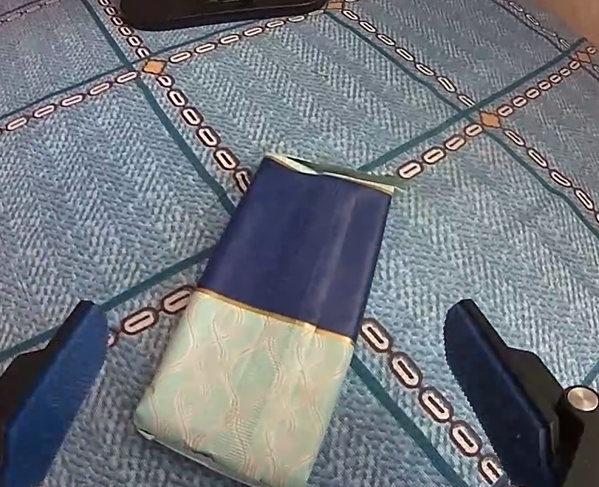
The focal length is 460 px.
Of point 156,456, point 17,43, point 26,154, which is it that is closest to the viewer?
point 156,456

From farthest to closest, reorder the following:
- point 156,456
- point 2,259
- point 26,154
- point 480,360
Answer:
point 26,154 > point 2,259 > point 156,456 > point 480,360

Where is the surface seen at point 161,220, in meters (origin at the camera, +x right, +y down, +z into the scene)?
(-0.053, -0.008, 0.168)

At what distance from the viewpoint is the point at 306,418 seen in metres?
0.122

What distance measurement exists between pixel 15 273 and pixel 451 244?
6.69 inches

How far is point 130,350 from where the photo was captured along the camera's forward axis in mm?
141

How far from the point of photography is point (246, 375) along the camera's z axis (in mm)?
126

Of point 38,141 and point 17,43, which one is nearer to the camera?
point 38,141

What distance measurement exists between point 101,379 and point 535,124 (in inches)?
9.19

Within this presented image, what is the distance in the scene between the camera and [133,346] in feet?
0.466

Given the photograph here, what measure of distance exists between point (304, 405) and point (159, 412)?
41 millimetres

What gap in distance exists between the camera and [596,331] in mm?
154

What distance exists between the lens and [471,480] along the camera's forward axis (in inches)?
4.94

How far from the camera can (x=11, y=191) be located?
169 mm

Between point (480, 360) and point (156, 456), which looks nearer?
point (480, 360)

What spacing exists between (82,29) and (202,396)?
232 millimetres

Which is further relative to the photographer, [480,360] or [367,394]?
[367,394]

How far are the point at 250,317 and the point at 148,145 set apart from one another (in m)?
0.098

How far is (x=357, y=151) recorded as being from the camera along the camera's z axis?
19.4cm

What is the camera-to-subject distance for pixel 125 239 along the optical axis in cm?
16.3

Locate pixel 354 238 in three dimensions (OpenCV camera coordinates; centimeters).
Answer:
(1.8, -0.2, 15.2)

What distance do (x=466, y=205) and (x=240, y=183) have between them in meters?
0.094

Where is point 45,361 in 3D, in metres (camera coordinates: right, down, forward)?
(-0.052, 0.026, 0.083)
